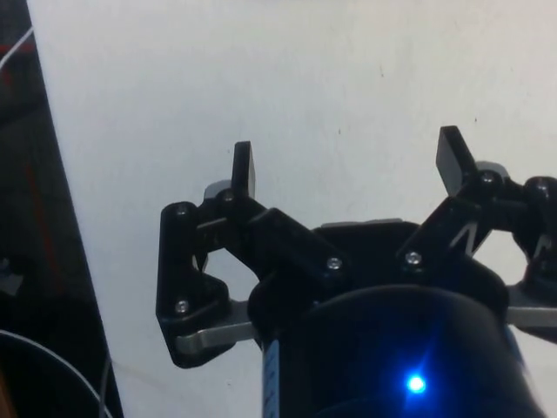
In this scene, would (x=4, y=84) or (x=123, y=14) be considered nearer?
(x=123, y=14)

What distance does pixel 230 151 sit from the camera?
54.1 centimetres

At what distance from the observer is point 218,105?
0.52m

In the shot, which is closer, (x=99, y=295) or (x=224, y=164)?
(x=224, y=164)

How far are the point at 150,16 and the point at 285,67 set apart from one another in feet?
0.43

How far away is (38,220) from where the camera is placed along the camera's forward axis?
158.2cm

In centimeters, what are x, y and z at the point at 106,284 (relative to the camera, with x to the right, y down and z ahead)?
(-20.9, 7.9, 64.0)

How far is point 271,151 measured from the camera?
53.5 centimetres

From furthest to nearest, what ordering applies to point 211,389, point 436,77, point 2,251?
point 2,251 → point 211,389 → point 436,77

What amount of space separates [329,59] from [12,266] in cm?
151.1

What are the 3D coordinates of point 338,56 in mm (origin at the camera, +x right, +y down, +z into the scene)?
(54, -148, 485)

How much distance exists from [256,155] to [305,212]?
0.263 feet

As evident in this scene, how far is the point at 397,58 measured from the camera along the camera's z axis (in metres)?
0.48

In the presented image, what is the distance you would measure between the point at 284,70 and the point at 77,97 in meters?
0.21

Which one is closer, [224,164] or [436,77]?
[436,77]

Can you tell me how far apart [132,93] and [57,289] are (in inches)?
52.62

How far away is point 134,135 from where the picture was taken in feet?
1.79

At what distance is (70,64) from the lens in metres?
0.52

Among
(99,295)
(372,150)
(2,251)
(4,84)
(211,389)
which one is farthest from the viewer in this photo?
(2,251)

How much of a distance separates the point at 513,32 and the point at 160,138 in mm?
344

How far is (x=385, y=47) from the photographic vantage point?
0.48 meters

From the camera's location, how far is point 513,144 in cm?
50.3

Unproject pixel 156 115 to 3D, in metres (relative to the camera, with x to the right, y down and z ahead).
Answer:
(-0.125, -0.104, 0.534)
